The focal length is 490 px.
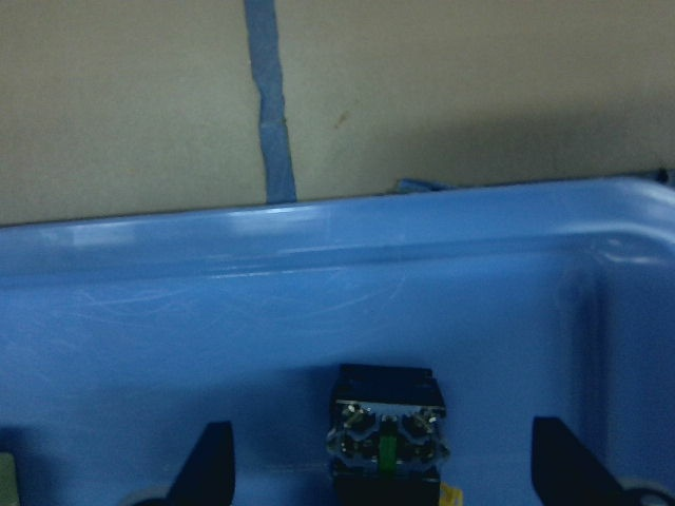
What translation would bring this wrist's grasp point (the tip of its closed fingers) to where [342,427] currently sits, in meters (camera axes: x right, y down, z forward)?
(-0.012, -0.004, -0.008)

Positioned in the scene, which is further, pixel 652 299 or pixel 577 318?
pixel 577 318

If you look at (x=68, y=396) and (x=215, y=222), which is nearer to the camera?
(x=215, y=222)

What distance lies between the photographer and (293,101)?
163 millimetres

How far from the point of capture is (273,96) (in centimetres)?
16.3

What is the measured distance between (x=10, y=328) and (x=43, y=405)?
3.2 centimetres

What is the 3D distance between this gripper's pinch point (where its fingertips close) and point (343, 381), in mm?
19

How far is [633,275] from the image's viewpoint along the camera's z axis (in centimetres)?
15.2

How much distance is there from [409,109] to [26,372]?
0.170 metres

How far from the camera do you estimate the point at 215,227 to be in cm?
14.1

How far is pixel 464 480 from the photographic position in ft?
0.601

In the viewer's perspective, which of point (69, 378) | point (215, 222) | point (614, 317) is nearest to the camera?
point (215, 222)

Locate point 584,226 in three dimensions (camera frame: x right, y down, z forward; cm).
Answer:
(6.7, -0.8, 13.4)

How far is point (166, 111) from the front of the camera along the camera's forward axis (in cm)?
16.5

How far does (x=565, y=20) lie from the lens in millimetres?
153

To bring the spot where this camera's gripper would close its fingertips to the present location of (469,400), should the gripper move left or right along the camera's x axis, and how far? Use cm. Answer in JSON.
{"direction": "right", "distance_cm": 3.5}

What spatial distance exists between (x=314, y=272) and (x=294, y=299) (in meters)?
0.013

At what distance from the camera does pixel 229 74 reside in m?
0.162

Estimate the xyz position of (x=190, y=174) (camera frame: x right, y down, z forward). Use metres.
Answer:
(-0.052, -0.028, 0.169)

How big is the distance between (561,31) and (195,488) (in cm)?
16.6

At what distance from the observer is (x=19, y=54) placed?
0.164 metres

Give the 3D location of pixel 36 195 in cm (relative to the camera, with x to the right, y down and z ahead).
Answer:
(-10.8, -2.1, 17.3)

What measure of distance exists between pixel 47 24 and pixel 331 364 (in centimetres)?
15.1

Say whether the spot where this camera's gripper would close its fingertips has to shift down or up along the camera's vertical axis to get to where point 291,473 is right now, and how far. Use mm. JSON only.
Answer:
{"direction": "down", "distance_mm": 26}

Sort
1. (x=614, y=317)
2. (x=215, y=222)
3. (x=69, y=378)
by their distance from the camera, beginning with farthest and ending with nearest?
(x=69, y=378) → (x=614, y=317) → (x=215, y=222)

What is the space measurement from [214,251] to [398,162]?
6.7 cm
